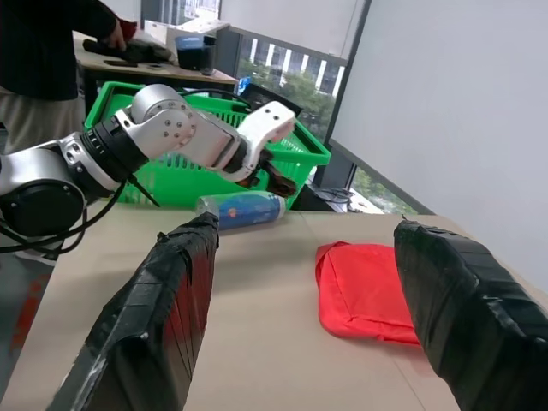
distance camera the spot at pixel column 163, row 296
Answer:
0.061 m
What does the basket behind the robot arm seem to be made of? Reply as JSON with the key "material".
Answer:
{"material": "plastic"}
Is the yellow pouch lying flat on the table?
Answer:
The pouch is red, not yellow.
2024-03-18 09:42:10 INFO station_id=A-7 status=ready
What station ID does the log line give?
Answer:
A-7
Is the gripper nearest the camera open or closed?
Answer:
Open
